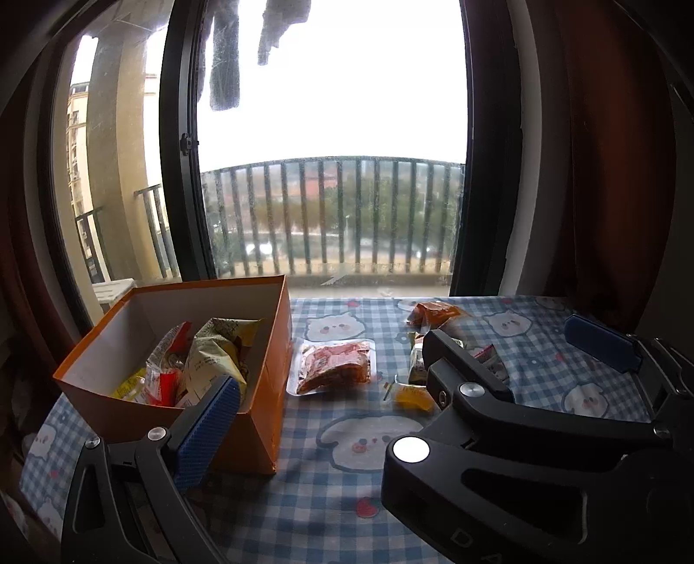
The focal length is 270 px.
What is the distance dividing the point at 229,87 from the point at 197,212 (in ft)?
1.171

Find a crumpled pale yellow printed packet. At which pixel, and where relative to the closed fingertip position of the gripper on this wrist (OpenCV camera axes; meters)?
[217,356], offset (-0.141, 0.022, 0.124)

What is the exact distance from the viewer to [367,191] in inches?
25.42

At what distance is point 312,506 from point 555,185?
73.8 centimetres

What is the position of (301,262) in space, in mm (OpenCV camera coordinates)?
(-140, -114, 746)

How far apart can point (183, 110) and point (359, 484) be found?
828 mm

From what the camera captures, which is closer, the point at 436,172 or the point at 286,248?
the point at 436,172

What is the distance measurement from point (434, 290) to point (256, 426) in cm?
71.1

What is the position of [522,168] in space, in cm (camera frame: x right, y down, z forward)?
(41.9, -32.8, 49.2)

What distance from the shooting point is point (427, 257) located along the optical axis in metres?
0.745

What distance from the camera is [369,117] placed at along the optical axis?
1.764 feet

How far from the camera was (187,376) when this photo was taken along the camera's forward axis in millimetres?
246

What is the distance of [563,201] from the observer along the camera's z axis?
0.458 meters

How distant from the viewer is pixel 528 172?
475 mm

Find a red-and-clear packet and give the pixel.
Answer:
(167, 369)

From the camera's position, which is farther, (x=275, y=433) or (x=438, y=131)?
(x=438, y=131)

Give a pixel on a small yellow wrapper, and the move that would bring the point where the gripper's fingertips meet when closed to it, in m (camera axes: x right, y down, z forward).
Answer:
(130, 388), offset (-0.309, 0.087, 0.135)

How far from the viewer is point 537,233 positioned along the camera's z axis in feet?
1.675

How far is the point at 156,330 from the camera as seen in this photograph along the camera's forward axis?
402 mm

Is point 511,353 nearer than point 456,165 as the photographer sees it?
Yes
